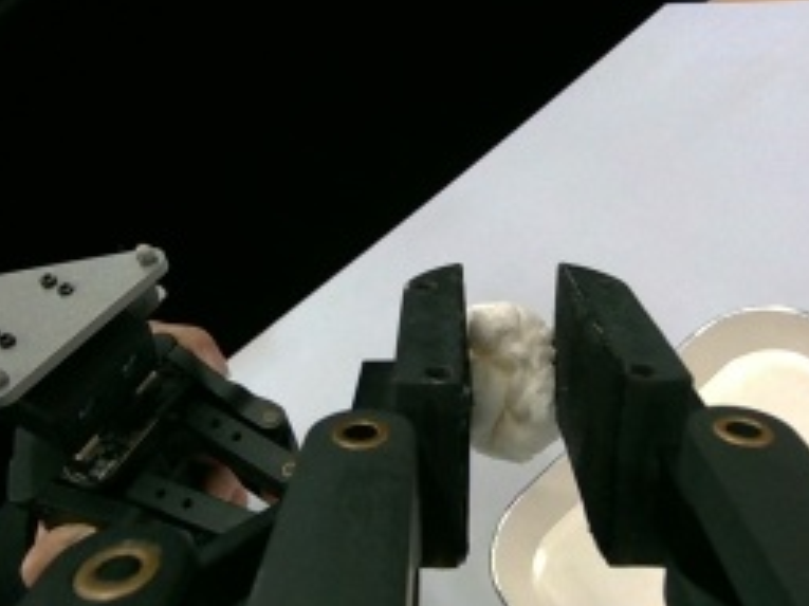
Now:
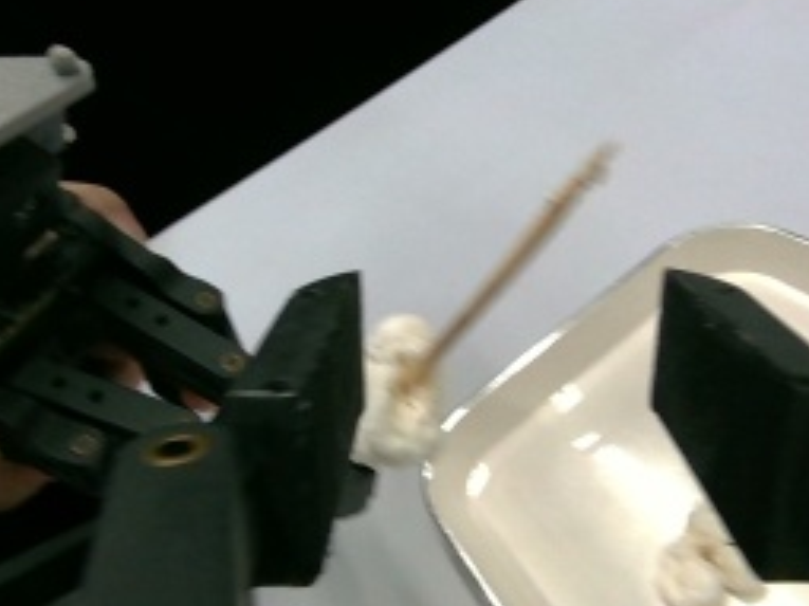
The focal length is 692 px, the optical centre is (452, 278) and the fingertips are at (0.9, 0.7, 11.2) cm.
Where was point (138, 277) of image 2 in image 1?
[218, 402]
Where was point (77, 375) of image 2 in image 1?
[173, 486]
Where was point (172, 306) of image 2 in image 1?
[245, 423]
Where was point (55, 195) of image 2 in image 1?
[150, 347]
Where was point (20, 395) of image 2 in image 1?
[132, 505]
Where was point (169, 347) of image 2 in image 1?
[242, 459]
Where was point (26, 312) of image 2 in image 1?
[137, 438]
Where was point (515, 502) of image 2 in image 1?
[572, 576]
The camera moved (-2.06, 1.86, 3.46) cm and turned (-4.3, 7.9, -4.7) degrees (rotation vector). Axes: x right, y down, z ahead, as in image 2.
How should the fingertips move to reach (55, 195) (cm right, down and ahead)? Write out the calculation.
Match in image 1: (150, 347)
Lens distortion: small
Without the rotation = (150, 347) rotated by (4.3, -7.9, 4.7) degrees = (27, 267)
Shift in y = 267 - 195 = 72 px
Pixels from centre = 267 - 278 = -11 px
Depth = (focal length * move down - pixels from centre * move ahead) / shift = (692 * 1.86 - (-11) * 3.46) / 72 = (1287.12 - (-38.06)) / 72 = 1325.18 / 72 = 18.4 cm
Right of the camera = (x - centre x) * depth / focal length = (55 - 452) * 18.4 / 692 = -10.6 cm
Down from the camera = (y - centre y) * depth / focal length = (195 - 278) * 18.4 / 692 = -2.2 cm
From the fingertips = (right, down, depth) - fingertips = (-10.6, -2.2, 18.4) - (0.9, 0.7, 11.2) = (-11.5, -2.9, 7.2) cm
Is that point where the fingertips would close? no
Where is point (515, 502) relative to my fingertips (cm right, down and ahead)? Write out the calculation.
Match in image 1: (572, 576)
Lens distortion: small
Without the rotation = (572, 576) rotated by (4.3, -7.9, 4.7) degrees = (452, 518)
Shift in x = 452 - 515 = -63 px
Pixels from centre = 452 - 452 = 0 px
Depth = (focal length * move right - pixels from centre * move ahead) / shift = (692 * (-2.06) - 0 * 3.46) / (-63) = (-1425.52 - 0) / (-63) = -1425.52 / (-63) = 22.6 cm
Right of the camera = (x - centre x) * depth / focal length = (515 - 452) * 22.6 / 692 = 2.1 cm
Down from the camera = (y - centre y) * depth / focal length = (502 - 278) * 22.6 / 692 = 7.3 cm
From the fingertips = (right, down, depth) - fingertips = (2.1, 7.3, 22.6) - (0.9, 0.7, 11.2) = (1.2, 6.6, 11.4) cm
Is that point where the fingertips would close? no
